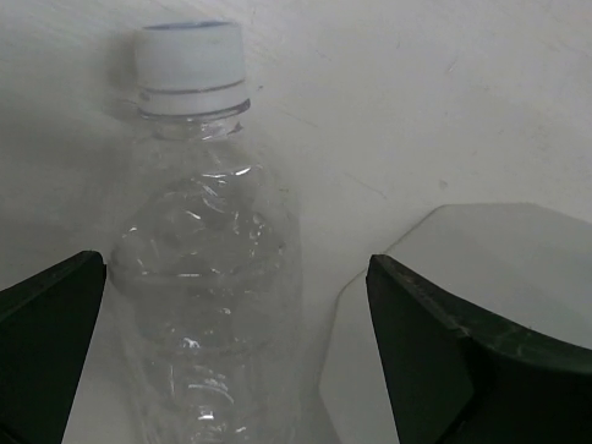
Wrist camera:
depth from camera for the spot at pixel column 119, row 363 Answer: The spot at pixel column 119, row 363 lies at roughly 20.0 centimeters from the camera.
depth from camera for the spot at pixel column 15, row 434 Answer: The spot at pixel column 15, row 434 lies at roughly 9.3 centimeters from the camera.
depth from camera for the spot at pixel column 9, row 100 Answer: The spot at pixel column 9, row 100 lies at roughly 14.1 centimeters from the camera.
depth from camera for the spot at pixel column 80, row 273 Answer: The spot at pixel column 80, row 273 lies at roughly 12.7 centimeters from the camera.
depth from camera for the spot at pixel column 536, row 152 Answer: The spot at pixel column 536, row 152 lies at roughly 23.9 centimeters from the camera.
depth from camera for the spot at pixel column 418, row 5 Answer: The spot at pixel column 418, row 5 lies at roughly 18.2 centimeters from the camera.
